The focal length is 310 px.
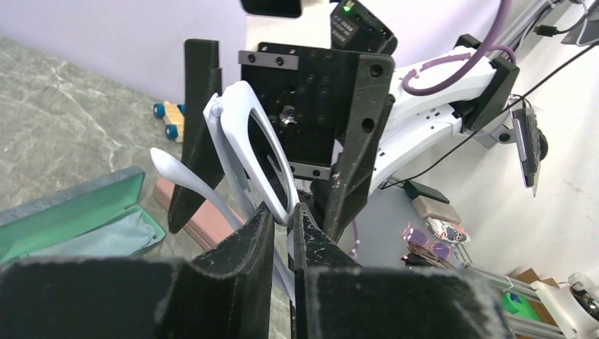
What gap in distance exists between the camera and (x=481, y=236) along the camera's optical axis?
1409mm

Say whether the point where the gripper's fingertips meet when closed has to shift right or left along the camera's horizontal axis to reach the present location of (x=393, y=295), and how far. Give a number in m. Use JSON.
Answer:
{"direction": "right", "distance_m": 0.016}

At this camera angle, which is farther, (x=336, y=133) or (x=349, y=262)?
(x=336, y=133)

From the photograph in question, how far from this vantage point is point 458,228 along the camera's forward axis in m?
0.863

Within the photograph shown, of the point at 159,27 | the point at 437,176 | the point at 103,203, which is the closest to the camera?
the point at 103,203

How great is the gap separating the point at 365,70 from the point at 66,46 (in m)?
0.699

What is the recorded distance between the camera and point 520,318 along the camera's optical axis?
0.727 m

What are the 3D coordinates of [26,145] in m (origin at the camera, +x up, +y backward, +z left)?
(0.038, -0.432, 0.390)

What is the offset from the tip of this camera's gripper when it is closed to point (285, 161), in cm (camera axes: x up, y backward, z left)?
(2.2, 0.0, 0.0)

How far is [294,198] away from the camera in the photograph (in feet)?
0.467

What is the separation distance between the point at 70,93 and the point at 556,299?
1.256 meters

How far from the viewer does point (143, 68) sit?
25.60 inches

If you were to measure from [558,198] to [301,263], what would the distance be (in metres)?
1.639

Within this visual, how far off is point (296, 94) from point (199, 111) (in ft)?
0.211

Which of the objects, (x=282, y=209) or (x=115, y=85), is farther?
(x=115, y=85)

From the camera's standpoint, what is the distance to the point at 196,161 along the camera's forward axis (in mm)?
184

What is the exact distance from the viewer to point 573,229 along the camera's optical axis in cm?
140.8

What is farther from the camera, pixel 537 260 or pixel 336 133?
pixel 537 260

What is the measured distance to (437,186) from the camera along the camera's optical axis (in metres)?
1.163

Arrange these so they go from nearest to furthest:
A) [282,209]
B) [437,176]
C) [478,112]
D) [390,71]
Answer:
[282,209]
[390,71]
[478,112]
[437,176]

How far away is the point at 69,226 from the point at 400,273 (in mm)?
429

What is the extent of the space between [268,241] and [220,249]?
0.092 feet

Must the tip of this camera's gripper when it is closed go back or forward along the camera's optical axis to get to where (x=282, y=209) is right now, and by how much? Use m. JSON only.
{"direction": "back", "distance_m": 0.020}

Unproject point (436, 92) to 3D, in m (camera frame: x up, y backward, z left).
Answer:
(0.100, -0.387, -0.176)

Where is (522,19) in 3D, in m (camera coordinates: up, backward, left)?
(0.313, -0.621, -0.460)

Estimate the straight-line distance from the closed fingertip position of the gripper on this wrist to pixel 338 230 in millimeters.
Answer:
39

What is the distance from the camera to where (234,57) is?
0.646 m
